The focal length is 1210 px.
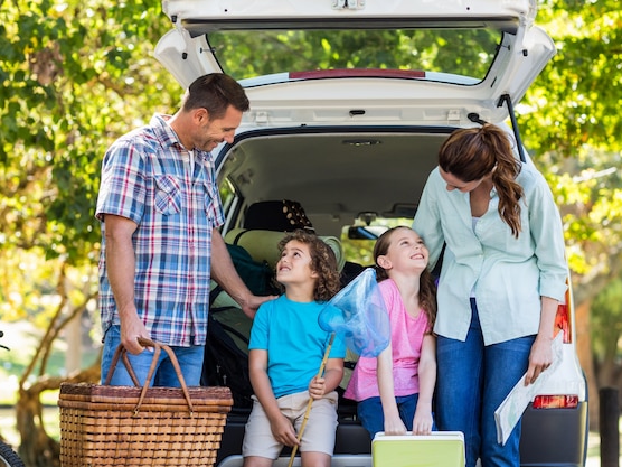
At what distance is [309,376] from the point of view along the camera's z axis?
4699 mm

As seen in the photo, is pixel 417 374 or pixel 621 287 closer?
pixel 417 374

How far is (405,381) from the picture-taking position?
458 cm

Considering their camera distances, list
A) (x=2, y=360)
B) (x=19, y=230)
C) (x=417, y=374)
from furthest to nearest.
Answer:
(x=2, y=360)
(x=19, y=230)
(x=417, y=374)

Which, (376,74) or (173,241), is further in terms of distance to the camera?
(376,74)

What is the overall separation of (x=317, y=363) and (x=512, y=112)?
1313mm

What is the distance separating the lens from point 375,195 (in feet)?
23.5

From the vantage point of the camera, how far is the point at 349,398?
4.72m

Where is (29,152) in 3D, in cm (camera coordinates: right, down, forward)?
(-232, -66, 1001)

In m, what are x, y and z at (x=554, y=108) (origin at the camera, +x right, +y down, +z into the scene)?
(1.95, -1.00, 9.74)

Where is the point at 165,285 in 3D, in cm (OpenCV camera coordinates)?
(-52, 18, 433)

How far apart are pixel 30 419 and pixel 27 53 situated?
15.4 feet

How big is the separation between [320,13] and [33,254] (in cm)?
1139

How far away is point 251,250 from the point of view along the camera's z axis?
5577 millimetres

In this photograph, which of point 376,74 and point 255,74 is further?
point 255,74

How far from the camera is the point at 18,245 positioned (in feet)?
36.9

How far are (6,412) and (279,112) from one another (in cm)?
2093

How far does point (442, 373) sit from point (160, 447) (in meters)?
1.12

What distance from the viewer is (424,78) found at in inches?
203

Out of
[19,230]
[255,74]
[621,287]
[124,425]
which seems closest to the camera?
[124,425]

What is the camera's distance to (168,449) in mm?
3906

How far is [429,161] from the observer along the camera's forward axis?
6.37 m

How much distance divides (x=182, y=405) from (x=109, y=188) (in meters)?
0.83
